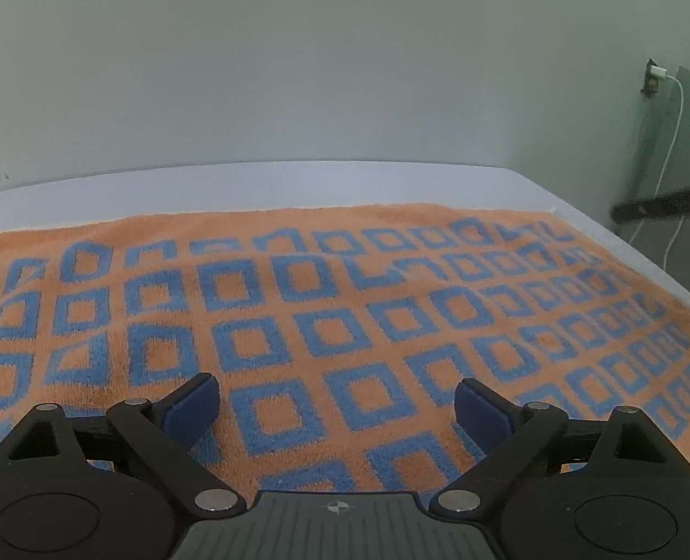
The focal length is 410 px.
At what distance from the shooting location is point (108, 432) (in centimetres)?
8.3

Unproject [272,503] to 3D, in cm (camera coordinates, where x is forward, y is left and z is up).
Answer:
(5.9, 1.2, -3.7)

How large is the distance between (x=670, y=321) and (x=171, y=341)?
0.398 m

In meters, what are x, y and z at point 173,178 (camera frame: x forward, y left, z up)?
(0.355, 0.162, 0.097)

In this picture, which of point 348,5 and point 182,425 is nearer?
point 182,425

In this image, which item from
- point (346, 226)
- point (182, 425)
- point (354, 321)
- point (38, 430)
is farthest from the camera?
point (346, 226)

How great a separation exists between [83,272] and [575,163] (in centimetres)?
80.0

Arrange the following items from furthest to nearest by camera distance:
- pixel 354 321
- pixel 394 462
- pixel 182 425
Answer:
pixel 354 321, pixel 394 462, pixel 182 425

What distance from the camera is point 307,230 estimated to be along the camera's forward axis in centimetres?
30.4

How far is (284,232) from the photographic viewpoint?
0.295 metres

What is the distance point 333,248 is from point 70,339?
0.182m

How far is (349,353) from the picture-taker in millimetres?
200

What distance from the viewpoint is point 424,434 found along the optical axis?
166 mm

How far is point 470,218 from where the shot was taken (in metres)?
0.354

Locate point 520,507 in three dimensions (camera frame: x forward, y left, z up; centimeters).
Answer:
(5.6, -2.9, -3.7)

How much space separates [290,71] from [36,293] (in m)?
0.309

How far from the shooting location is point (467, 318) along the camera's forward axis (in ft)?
0.784

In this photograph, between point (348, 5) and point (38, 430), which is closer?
point (38, 430)

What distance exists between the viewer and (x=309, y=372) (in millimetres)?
186

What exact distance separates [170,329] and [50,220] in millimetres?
194

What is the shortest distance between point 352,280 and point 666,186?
93.1 cm

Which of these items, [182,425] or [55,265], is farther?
[55,265]

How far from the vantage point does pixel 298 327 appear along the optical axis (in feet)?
0.690
